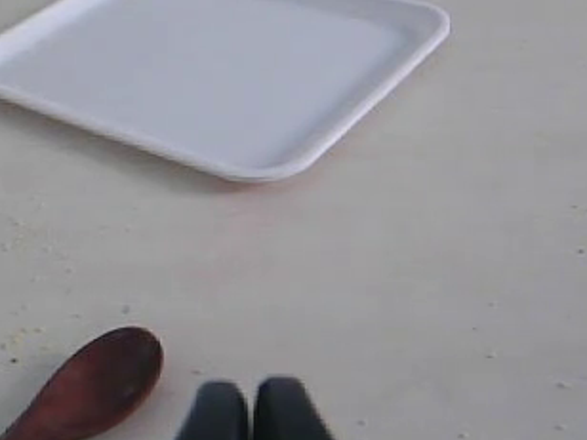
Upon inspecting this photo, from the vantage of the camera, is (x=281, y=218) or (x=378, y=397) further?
(x=281, y=218)

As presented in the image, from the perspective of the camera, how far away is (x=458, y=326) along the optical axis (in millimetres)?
375

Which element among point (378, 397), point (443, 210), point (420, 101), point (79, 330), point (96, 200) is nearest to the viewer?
point (378, 397)

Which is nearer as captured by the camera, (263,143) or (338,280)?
(338,280)

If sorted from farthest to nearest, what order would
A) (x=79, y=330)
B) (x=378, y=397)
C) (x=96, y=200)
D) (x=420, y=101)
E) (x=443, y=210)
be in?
(x=420, y=101)
(x=96, y=200)
(x=443, y=210)
(x=79, y=330)
(x=378, y=397)

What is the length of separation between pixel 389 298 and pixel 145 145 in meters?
0.17

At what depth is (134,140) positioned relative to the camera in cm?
49.3

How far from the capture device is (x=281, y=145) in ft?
1.58

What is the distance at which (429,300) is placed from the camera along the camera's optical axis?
38.8 cm

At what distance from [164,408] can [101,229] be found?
0.394 ft

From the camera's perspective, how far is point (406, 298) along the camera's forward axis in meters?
0.39

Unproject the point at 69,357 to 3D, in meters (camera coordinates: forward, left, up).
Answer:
(0.375, 0.090, -0.055)

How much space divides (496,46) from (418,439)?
0.918 ft

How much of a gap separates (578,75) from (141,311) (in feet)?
0.88

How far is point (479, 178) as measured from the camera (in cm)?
44.7

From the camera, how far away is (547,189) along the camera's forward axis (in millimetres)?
436

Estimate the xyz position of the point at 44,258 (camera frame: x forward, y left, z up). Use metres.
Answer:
(0.434, 0.116, -0.018)

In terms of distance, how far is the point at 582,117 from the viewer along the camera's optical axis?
0.48 meters

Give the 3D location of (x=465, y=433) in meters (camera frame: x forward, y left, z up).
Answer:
(0.335, -0.060, -0.075)

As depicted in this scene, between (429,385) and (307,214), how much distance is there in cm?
11.6

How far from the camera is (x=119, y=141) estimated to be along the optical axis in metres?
0.50

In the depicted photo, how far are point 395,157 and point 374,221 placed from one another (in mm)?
51

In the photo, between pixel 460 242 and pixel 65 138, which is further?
pixel 65 138
